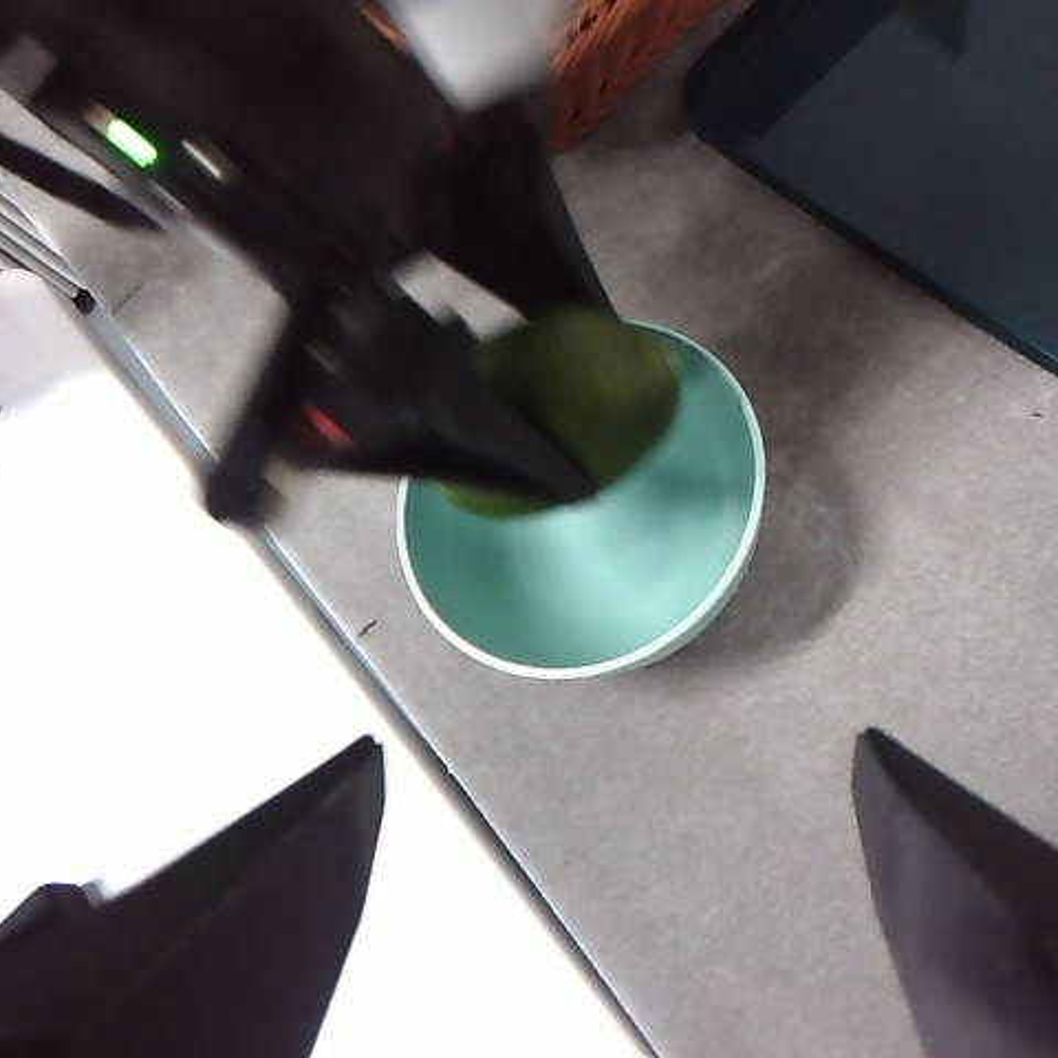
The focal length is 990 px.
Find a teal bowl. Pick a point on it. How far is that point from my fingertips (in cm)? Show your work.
Where the fingertips would meet: at (624, 764), depth ~ 12.3 cm
Teal bowl: at (596, 585), depth ~ 34.8 cm
Forward = object depth - fingertip depth = 34.8 - 12.3 = 22.5 cm
Right of the fingertips ~ -0.8 cm
Down from the fingertips ~ -0.9 cm
Distance = sqrt(forward**2 + right**2 + down**2) = sqrt(22.5**2 + (-0.8)**2 + (-0.9)**2) = 22.5 cm
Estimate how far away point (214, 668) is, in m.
0.386
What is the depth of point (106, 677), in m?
0.400
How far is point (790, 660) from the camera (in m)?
0.326
